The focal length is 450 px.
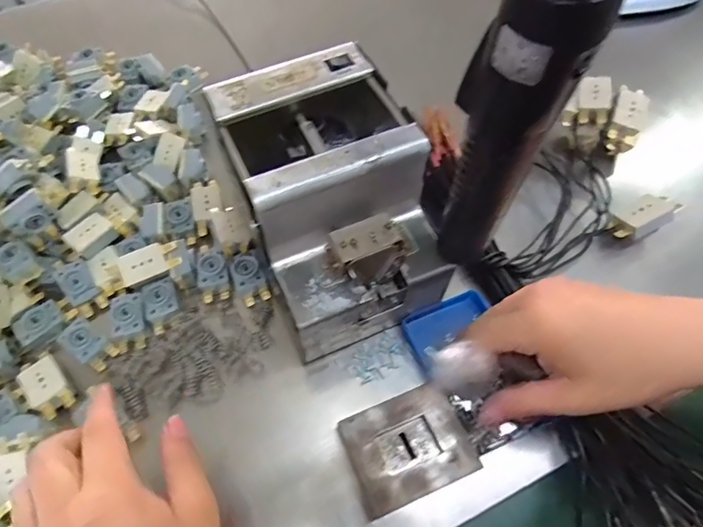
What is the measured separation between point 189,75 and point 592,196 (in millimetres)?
449

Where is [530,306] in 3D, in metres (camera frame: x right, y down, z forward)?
(0.110, 0.027, 0.291)

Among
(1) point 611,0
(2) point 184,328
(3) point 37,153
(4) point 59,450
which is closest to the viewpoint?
(1) point 611,0

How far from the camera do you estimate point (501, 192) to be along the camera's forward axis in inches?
10.07

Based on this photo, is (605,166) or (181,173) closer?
(181,173)

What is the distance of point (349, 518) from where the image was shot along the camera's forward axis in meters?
0.320

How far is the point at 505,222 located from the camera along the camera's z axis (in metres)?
0.484

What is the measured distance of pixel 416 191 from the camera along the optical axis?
33.3 cm

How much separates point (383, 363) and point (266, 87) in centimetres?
23.0

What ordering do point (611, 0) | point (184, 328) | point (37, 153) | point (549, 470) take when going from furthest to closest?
1. point (37, 153)
2. point (184, 328)
3. point (549, 470)
4. point (611, 0)

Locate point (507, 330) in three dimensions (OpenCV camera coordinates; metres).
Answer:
(0.099, 0.043, 0.296)

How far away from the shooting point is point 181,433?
0.279m

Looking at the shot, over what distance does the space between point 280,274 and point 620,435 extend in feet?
0.836

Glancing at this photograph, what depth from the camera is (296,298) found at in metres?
0.310

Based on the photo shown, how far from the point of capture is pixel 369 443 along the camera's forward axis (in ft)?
1.030

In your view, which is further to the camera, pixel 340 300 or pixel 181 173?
pixel 181 173

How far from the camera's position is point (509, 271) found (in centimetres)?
39.3

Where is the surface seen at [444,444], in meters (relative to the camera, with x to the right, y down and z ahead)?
(0.063, 0.124, 0.316)

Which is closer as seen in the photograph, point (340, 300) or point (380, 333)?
point (340, 300)

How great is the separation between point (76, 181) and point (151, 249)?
4.27 inches

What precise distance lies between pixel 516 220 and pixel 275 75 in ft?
0.933

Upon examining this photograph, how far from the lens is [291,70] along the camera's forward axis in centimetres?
33.0

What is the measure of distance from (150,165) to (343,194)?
24.0 centimetres
